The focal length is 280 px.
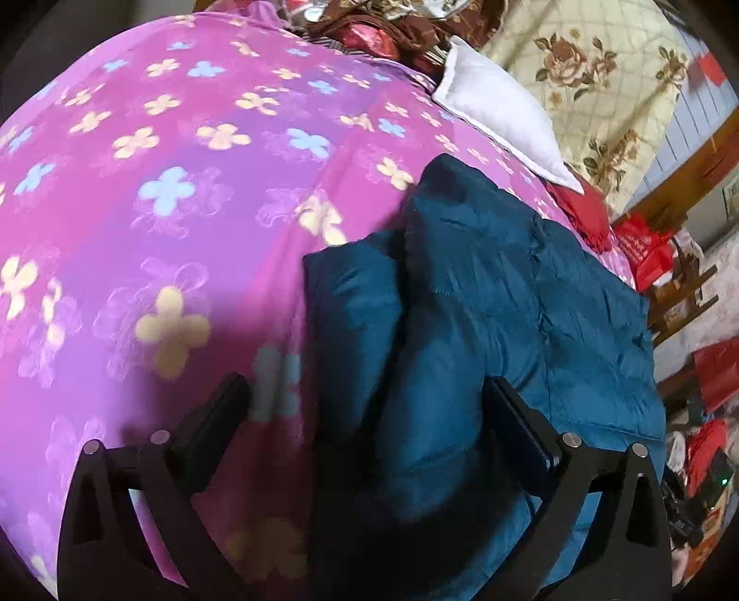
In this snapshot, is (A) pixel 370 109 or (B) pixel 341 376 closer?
(B) pixel 341 376

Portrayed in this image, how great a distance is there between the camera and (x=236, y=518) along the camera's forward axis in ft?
0.270

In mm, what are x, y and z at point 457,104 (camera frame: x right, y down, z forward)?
(183, -394, 444)

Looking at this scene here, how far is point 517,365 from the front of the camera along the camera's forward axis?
111 millimetres

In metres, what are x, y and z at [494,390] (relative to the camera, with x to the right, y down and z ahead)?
(0.048, 0.033, 0.095)

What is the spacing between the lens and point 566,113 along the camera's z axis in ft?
2.016

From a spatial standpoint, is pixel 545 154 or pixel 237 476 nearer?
pixel 237 476

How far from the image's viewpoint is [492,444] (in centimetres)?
8.7

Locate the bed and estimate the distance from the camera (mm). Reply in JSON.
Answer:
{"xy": [138, 231], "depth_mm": 115}

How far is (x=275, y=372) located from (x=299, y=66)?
39.7cm

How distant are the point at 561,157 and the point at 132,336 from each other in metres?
0.828

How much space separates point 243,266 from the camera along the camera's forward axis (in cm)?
13.6

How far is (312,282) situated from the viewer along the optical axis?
14.1 cm

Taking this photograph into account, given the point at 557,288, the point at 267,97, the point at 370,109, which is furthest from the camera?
the point at 370,109

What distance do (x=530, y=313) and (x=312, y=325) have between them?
11.1cm

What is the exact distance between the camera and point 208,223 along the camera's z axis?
13.7cm

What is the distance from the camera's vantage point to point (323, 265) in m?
0.139

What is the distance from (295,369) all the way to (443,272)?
7.9 centimetres
